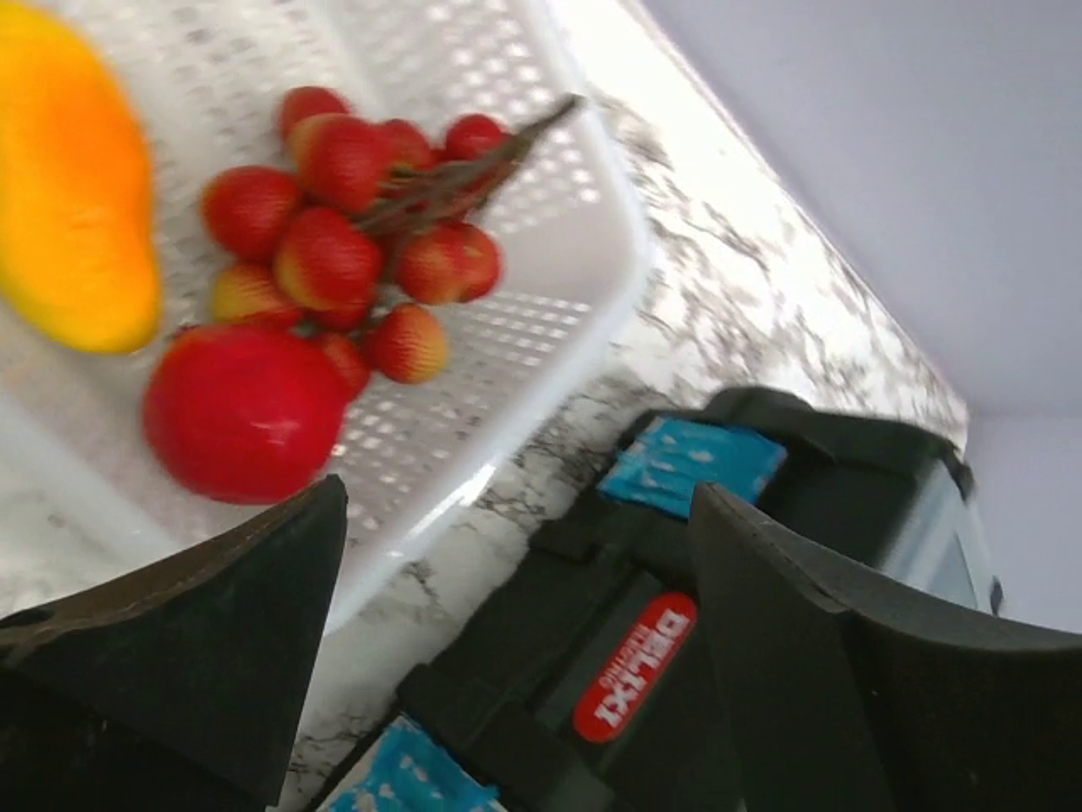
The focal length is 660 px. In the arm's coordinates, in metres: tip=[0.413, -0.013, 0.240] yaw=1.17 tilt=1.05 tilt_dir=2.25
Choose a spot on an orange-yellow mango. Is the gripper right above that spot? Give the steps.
Orange-yellow mango: at (76, 205)
Where the gripper would land: (298, 462)
Gap right in the picture ~ -0.071 m
Gap up in the picture ~ 0.090 m
Picture right, in the arm's axes = (cos(yaw), sin(yaw)) = (cos(1.17), sin(1.17)) = (0.390, 0.921)
Picture up, in the arm's axes = (-sin(yaw), cos(yaw)) = (-0.921, 0.390)
Move = gap right * picture right + gap up * picture up = -0.071 * (0.390, 0.921) + 0.090 * (-0.921, 0.390) = (-0.111, -0.030) m
New position = tip + move = (0.413, -0.013) + (-0.111, -0.030) = (0.302, -0.043) m
Distance to move = sqrt((-0.111)**2 + (-0.030)**2) = 0.115 m
Lined up (within 0.02 m)? 0.115 >= 0.02, so no
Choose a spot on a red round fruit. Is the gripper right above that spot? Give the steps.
Red round fruit: at (247, 413)
Where the gripper would land: (298, 462)
Gap right in the picture ~ -0.020 m
Gap up in the picture ~ 0.019 m
Picture right, in the arm's axes = (cos(yaw), sin(yaw)) = (cos(1.17), sin(1.17)) = (0.390, 0.921)
Picture up, in the arm's axes = (-sin(yaw), cos(yaw)) = (-0.921, 0.390)
Move = gap right * picture right + gap up * picture up = -0.020 * (0.390, 0.921) + 0.019 * (-0.921, 0.390) = (-0.025, -0.011) m
New position = tip + move = (0.413, -0.013) + (-0.025, -0.011) = (0.388, -0.024) m
Distance to move = sqrt((-0.025)**2 + (-0.011)**2) = 0.027 m
Lined up (within 0.02 m)? 0.027 >= 0.02, so no
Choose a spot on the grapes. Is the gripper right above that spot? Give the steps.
Grapes: at (364, 220)
Where the gripper would land: (298, 462)
Gap right in the picture ~ 0.027 m
Gap up in the picture ~ 0.100 m
Picture right, in the arm's axes = (cos(yaw), sin(yaw)) = (cos(1.17), sin(1.17)) = (0.390, 0.921)
Picture up, in the arm's axes = (-sin(yaw), cos(yaw)) = (-0.921, 0.390)
Move = gap right * picture right + gap up * picture up = 0.027 * (0.390, 0.921) + 0.100 * (-0.921, 0.390) = (-0.082, 0.064) m
New position = tip + move = (0.413, -0.013) + (-0.082, 0.064) = (0.331, 0.051) m
Distance to move = sqrt((-0.082)**2 + 0.064**2) = 0.104 m
Lined up (within 0.02 m)? 0.104 >= 0.02, so no
